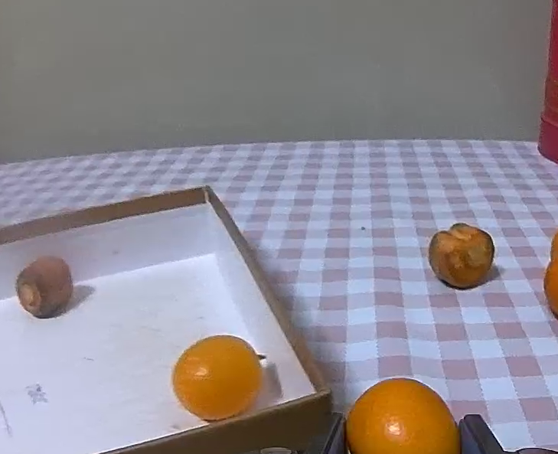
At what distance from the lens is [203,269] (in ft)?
1.12

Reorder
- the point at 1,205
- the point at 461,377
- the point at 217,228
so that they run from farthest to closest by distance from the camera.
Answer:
the point at 1,205, the point at 217,228, the point at 461,377

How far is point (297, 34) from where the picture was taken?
1.937ft

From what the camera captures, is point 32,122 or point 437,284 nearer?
point 437,284

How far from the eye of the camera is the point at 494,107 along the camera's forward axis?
58.4 centimetres

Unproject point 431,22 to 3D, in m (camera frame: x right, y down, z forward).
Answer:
(0.151, -0.219, 0.562)

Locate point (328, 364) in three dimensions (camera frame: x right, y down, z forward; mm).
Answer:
(22, 62, 254)

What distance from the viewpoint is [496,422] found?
0.672 feet

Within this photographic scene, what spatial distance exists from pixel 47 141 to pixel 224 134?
0.23 m

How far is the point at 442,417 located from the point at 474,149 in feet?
1.47

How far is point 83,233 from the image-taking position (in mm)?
331

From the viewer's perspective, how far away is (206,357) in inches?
8.38

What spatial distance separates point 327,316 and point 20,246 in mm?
189

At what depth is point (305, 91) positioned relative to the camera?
0.61 meters

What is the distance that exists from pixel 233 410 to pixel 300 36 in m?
0.47

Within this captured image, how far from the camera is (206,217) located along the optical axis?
0.35 metres

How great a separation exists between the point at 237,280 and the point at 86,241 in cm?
10.9

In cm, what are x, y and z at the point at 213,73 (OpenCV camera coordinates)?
(-7.7, -17.0, 61.9)

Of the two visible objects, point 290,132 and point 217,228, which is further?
point 290,132

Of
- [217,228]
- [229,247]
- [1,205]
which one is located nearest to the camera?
[229,247]

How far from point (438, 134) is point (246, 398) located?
46.7 cm

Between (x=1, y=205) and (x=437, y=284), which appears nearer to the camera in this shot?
(x=437, y=284)

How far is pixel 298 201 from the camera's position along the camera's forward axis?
44.0 centimetres
